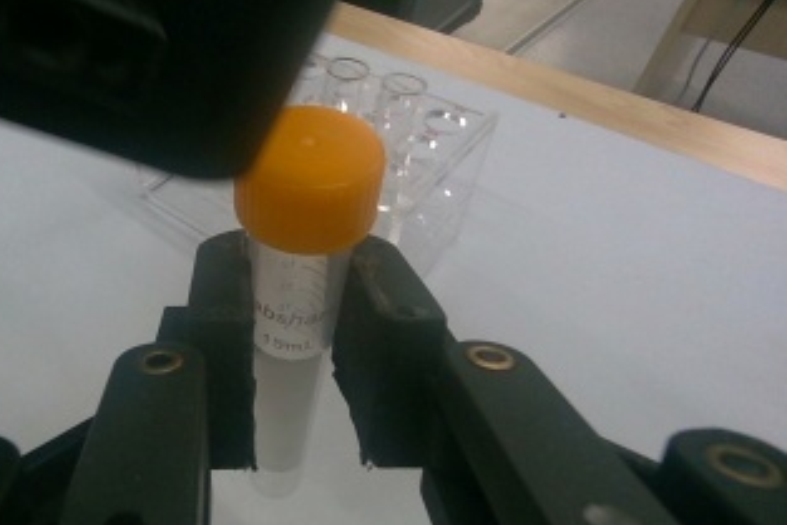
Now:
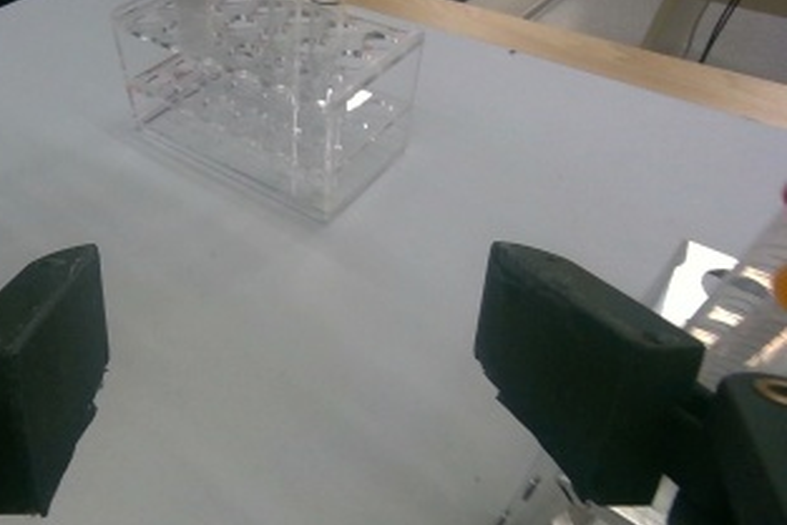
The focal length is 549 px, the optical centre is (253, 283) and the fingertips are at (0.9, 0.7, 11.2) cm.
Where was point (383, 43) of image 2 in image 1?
[448, 126]
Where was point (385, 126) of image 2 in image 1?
[447, 218]
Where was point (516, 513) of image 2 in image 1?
out of view
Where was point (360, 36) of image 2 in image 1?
[422, 116]
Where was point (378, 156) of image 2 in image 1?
[433, 248]
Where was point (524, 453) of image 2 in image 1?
out of view
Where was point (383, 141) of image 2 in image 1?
[442, 234]
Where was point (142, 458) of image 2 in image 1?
out of view
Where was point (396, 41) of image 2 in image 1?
[463, 123]
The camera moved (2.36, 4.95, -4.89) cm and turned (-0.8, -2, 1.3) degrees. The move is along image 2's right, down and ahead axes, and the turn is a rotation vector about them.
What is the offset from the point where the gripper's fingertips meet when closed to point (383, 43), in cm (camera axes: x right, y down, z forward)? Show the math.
Match in image 1: (448, 126)
Lens distortion: small
Without the rotation = (448, 126) rotated by (0.8, 2, -1.3) degrees = (467, 111)
Disparity in x = 467 - 383 = 84 px
Pixels from centre = 467 - 253 = 214 px
Depth = (focal length · move right - pixels from centre · move ahead) / disparity = (549 · 2.36 - 214 · (-4.89)) / 84 = (1295.64 - (-1046.46)) / 84 = 2342.1 / 84 = 27.9 cm
Right of the camera = (x - centre x) · depth / focal length = (383 - 253) · 27.9 / 549 = 6.6 cm
Down from the camera = (y - centre y) · depth / focal length = (43 - 283) · 27.9 / 549 = -12.2 cm
Offset = (right, down, depth) - fingertips = (6.6, -12.2, 27.9) - (0.9, 0.7, 11.2) = (5.7, -12.9, 16.7) cm
Would closing now pinch that exact spot? no
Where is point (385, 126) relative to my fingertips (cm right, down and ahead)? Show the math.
Match in image 1: (447, 218)
Lens distortion: small
Without the rotation = (447, 218) rotated by (0.8, 2, -1.3) degrees = (468, 205)
Disparity in x = 468 - 385 = 83 px
Pixels from centre = 468 - 253 = 215 px
Depth = (focal length · move right - pixels from centre · move ahead) / disparity = (549 · 2.36 - 215 · (-4.89)) / 83 = (1295.64 - (-1051.35)) / 83 = 2346.99 / 83 = 28.3 cm
Right of the camera = (x - centre x) · depth / focal length = (385 - 253) · 28.3 / 549 = 6.8 cm
Down from the camera = (y - centre y) · depth / focal length = (126 - 283) · 28.3 / 549 = -8.1 cm
Offset = (right, down, depth) - fingertips = (6.8, -8.1, 28.3) - (0.9, 0.7, 11.2) = (5.9, -8.8, 17.1) cm
Would closing now pinch that exact spot? no
